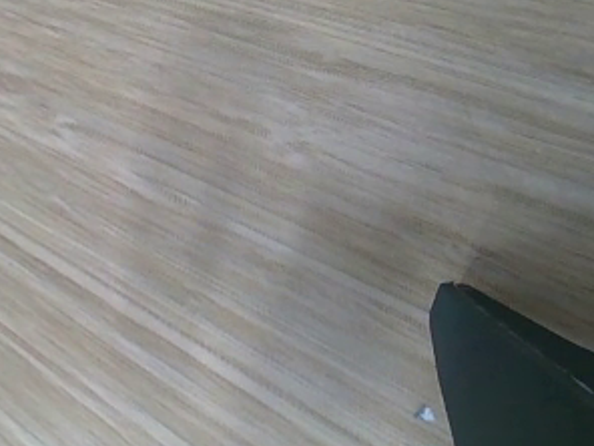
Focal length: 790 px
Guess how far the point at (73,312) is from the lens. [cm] around 22.4 cm
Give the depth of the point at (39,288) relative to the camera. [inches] around 9.1 in
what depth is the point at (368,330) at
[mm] around 171 mm
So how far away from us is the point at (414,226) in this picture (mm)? around 163 mm
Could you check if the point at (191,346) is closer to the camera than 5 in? no
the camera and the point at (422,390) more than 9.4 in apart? no
